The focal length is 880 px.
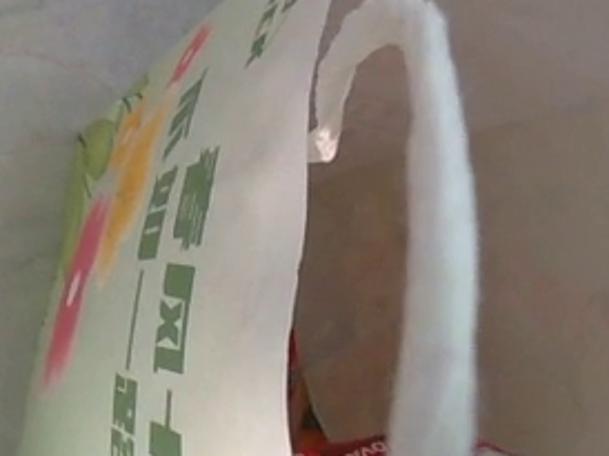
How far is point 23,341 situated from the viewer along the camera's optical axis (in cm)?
35.0

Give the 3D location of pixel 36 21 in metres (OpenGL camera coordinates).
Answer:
(-0.115, 0.089, -0.370)

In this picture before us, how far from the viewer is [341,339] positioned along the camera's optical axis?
15.53 inches

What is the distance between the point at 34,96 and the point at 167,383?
243mm

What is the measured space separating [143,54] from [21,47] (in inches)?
2.16

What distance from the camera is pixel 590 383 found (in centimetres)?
28.5

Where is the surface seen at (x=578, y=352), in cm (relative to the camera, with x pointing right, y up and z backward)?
(9.0, -4.1, -29.0)

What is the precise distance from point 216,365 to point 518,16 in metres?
0.136

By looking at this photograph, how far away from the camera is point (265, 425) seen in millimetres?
120

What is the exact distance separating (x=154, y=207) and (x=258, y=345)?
7.0cm

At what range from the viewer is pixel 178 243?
0.543ft

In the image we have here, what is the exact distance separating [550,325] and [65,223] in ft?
0.636

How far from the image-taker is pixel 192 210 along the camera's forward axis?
0.537 feet

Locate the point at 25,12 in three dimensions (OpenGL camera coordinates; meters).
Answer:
(-0.119, 0.092, -0.368)

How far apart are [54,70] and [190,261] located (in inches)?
9.54

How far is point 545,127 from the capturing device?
0.285m

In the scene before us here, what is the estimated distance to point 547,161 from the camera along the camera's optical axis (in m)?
0.291

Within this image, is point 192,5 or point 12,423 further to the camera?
point 192,5

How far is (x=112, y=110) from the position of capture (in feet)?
1.142
